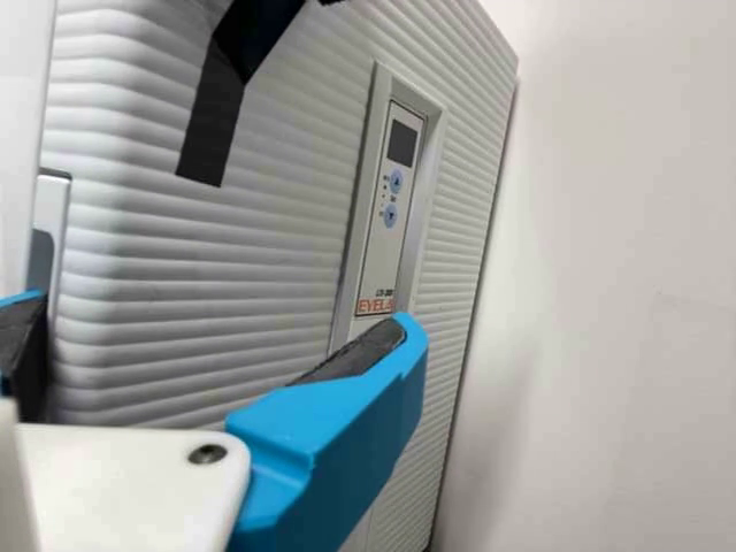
> what's the real distance the ribbed door at x=220, y=265 to point x=120, y=349
I need it in centimeters. Roughly is fine. Answer in a sentence.
The segment joining the ribbed door at x=220, y=265 and point x=120, y=349 has a length of 4 centimetres.
> Checking: how far is point x=480, y=405 from my camera right now? I need it in centimeters. Roughly is fine. Answer in a sentence.
From the viewpoint of this photo, point x=480, y=405 is 34 centimetres away.
> Which has the lower depth value, point x=120, y=349 or point x=564, y=252? Answer in a sentence.
Of point x=120, y=349 and point x=564, y=252, the lower depth value goes to point x=120, y=349.
> How far does the ribbed door at x=220, y=265 lie from the point of view of this shot? I need it in centimeters. Roughly is fine. Answer in a sentence.
The z-distance from the camera to the ribbed door at x=220, y=265 is 18 centimetres.
> Say the depth of point x=335, y=292. I need it in centimeters. Roughly is fine. Answer in a sentence.
In camera coordinates, point x=335, y=292 has a depth of 23 centimetres.
> Estimate the camera's range to point x=299, y=171. I need it in centimeters. Roughly is fine. Answer in a sentence.
Looking through the camera, point x=299, y=171 is about 20 centimetres away.
